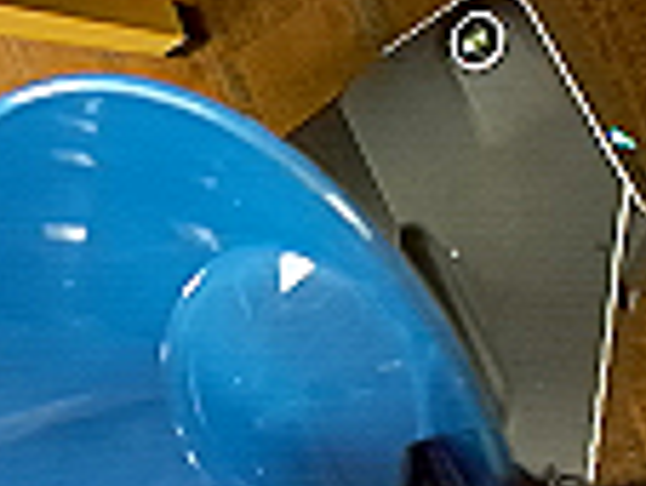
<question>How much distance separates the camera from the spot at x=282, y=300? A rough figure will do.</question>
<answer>18 centimetres</answer>
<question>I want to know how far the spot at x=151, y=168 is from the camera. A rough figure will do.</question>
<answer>15 centimetres</answer>
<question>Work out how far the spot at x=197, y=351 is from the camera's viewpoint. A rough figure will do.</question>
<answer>20 centimetres</answer>
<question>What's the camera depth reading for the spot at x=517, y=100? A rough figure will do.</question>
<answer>48 centimetres</answer>
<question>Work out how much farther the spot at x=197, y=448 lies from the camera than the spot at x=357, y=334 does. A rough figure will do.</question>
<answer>3 centimetres</answer>
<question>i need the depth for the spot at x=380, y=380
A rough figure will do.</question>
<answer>16 centimetres</answer>
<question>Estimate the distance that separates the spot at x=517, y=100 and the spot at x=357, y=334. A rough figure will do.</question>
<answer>40 centimetres</answer>
